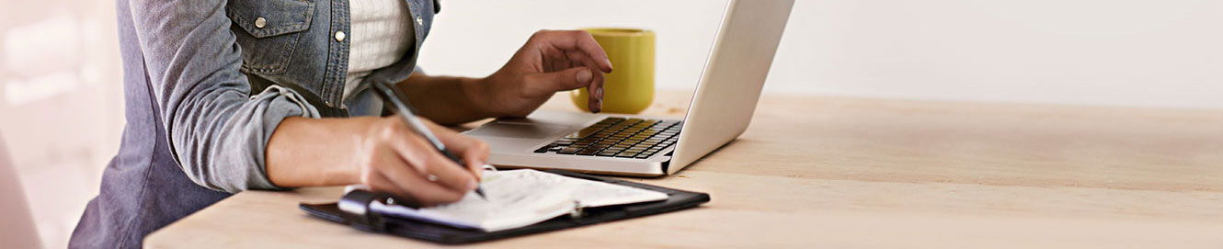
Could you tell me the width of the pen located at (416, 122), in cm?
1.0 cm
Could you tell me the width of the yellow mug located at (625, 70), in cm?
10.0 cm
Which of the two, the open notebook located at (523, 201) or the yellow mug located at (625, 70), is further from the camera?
the yellow mug
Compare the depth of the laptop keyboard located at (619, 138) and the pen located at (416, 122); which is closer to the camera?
the pen
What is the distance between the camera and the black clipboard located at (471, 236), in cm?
112.5 cm
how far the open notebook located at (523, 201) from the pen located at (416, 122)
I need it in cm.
11.4 cm
